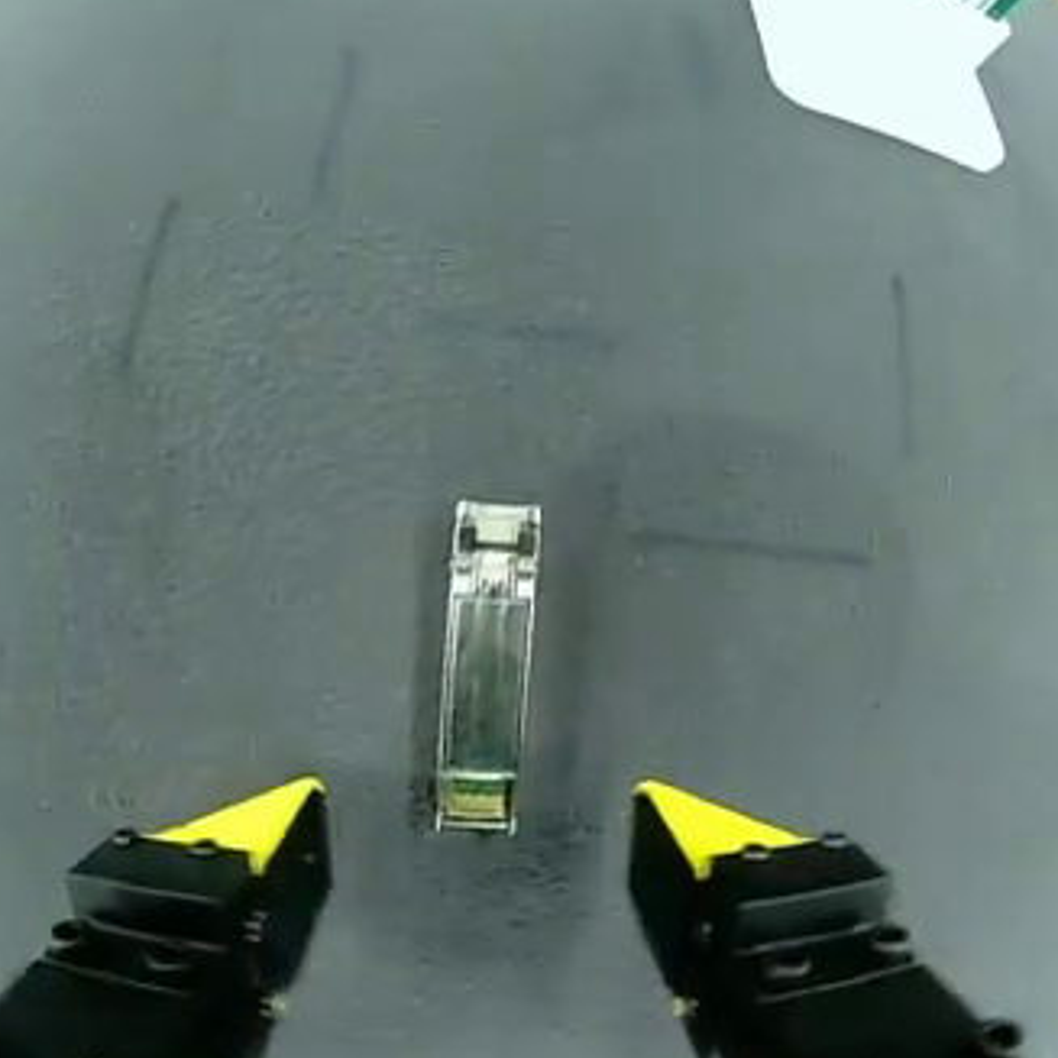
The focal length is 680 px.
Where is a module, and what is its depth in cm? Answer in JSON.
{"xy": [486, 661], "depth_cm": 11.8}
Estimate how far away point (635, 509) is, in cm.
12.5
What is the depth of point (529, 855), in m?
0.118
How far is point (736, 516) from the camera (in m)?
0.126
